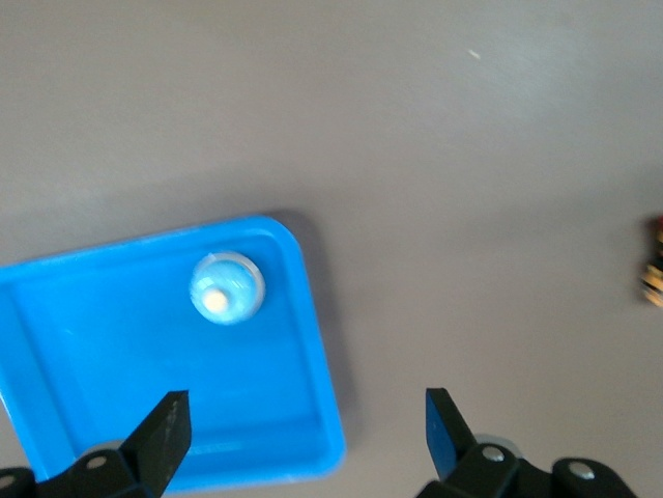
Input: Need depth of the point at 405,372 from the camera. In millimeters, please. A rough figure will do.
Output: 390
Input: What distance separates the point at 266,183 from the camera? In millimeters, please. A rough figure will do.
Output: 355
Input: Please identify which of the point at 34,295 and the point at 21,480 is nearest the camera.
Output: point at 21,480
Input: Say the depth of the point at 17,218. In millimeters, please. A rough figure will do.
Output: 381
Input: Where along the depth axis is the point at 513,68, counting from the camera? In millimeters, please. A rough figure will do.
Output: 317
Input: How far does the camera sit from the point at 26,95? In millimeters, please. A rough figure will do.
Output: 352
